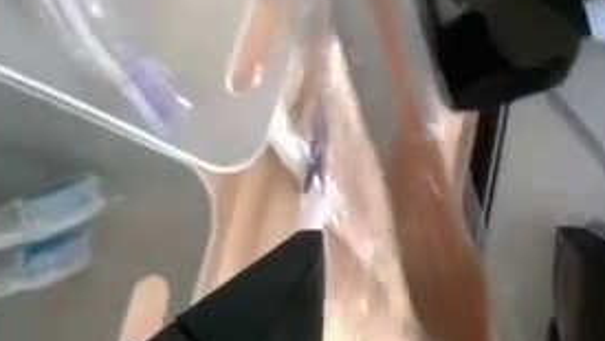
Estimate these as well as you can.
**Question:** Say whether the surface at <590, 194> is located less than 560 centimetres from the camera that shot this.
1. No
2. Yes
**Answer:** 2

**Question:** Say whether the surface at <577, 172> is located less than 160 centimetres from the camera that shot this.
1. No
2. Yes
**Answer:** 1

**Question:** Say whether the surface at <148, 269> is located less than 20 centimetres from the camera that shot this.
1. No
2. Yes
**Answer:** 1

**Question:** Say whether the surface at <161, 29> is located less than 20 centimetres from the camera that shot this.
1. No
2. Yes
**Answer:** 1

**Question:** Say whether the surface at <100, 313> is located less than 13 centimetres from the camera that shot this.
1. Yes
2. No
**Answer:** 2

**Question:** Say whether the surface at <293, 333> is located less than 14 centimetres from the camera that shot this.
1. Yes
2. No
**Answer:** 1

